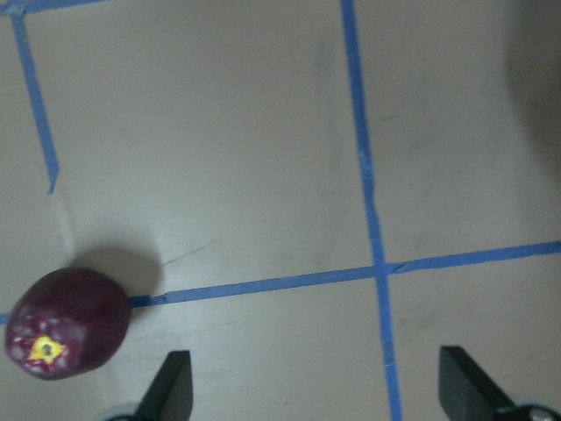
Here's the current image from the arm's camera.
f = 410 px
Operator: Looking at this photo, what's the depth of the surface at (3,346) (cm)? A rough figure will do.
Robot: I'd estimate 32 centimetres.
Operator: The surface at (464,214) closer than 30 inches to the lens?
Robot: Yes.
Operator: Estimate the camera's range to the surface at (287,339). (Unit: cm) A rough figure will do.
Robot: It's about 31 centimetres away.
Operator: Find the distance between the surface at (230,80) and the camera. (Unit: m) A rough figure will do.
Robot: That's 0.27 metres.
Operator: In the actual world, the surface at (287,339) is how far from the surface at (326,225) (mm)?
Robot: ~93 millimetres
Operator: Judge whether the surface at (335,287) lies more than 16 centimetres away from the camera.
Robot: Yes.
